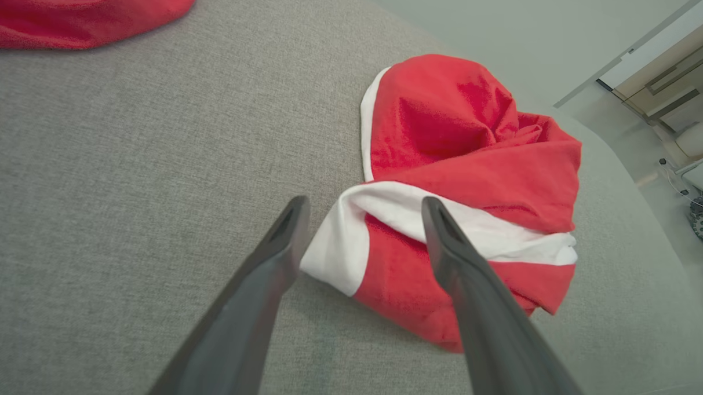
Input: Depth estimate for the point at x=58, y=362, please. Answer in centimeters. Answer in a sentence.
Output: In camera coordinates, the point at x=58, y=362 has a depth of 10.9 cm.
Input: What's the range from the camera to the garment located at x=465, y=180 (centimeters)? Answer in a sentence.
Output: The distance from the camera to the garment located at x=465, y=180 is 15.3 cm.
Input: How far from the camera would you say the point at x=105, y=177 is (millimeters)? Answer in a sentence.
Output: In this image, the depth of the point at x=105, y=177 is roughly 130 mm.
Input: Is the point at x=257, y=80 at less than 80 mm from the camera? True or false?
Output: false
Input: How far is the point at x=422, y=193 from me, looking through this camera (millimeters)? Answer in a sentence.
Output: The camera is separated from the point at x=422, y=193 by 130 mm.
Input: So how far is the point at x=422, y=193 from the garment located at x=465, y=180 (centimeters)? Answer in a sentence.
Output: The vector from the point at x=422, y=193 to the garment located at x=465, y=180 has a length of 3.8 cm.
